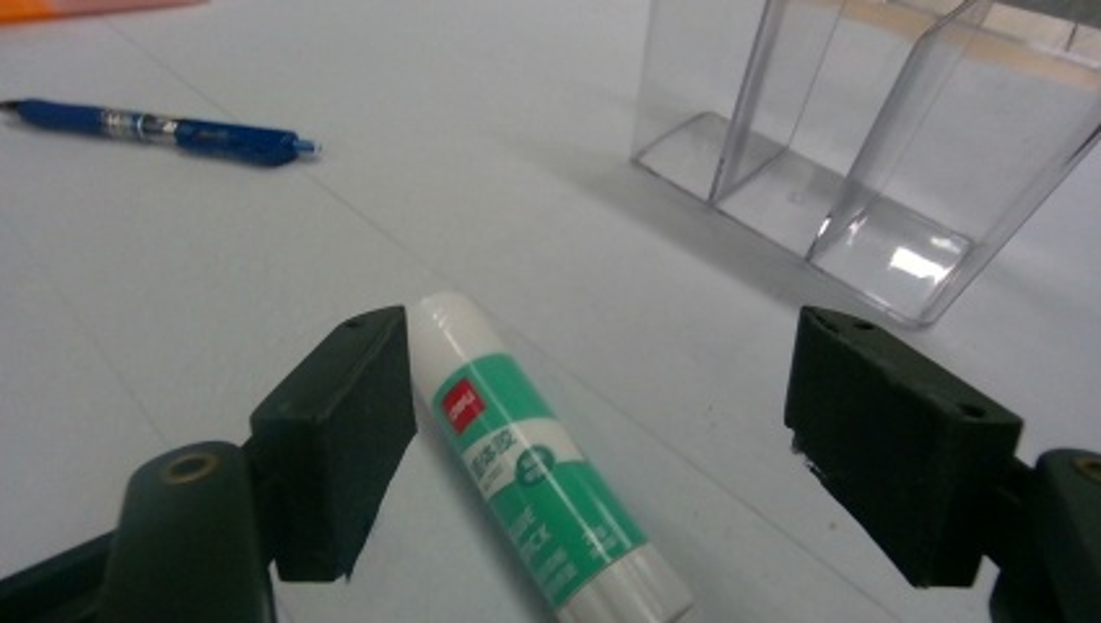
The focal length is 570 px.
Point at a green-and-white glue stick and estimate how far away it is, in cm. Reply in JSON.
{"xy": [606, 577], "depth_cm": 11.2}
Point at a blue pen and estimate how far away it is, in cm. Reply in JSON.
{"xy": [260, 146], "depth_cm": 22.7}
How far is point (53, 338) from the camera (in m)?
0.175
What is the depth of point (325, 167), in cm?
23.3
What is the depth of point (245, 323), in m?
0.180
